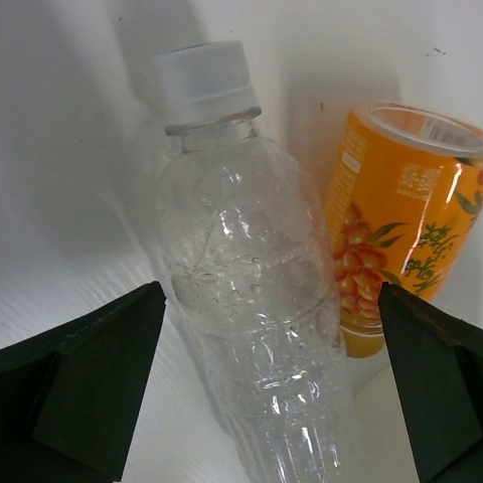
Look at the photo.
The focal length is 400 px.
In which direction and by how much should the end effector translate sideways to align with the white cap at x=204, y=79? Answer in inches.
The left/right displacement of the white cap at x=204, y=79 relative to the tool tip is 0.7 inches left.
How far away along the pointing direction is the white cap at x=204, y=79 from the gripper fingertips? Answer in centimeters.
Counting only the direction the gripper points, the white cap at x=204, y=79 is ahead of the jaw tips by 2.9 centimeters.
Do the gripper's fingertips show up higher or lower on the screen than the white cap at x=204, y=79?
In the image, the gripper's fingertips appear lower than the white cap at x=204, y=79.
